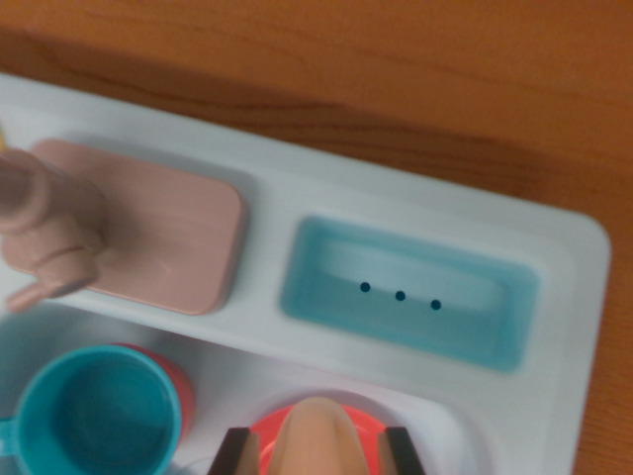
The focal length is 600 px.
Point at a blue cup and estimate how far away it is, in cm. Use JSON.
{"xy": [93, 416], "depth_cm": 26.5}
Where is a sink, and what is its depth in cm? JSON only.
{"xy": [555, 297], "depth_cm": 22.5}
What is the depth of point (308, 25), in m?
0.35
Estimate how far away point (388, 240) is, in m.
0.25
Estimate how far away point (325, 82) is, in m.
0.34
